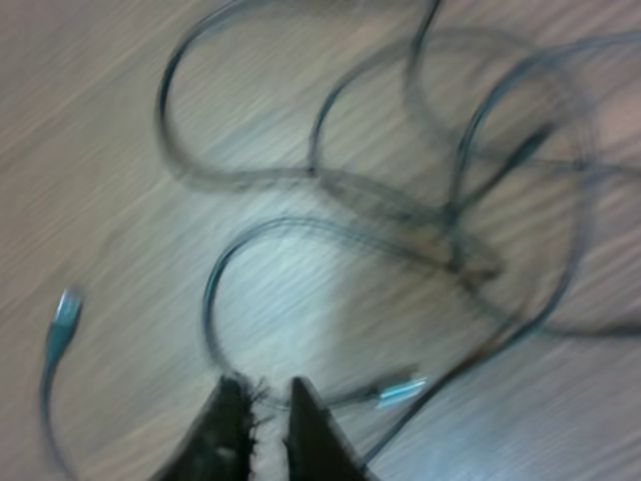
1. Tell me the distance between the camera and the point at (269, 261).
Somewhere near 11.0 inches.
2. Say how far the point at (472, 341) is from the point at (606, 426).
They're about 3.5 inches apart.
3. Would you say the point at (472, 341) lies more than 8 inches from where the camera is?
yes
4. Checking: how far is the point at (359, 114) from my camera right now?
10.8 inches from the camera.
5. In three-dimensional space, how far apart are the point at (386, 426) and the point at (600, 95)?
roughly 9.3 inches
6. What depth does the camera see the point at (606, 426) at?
Around 10.7 inches.
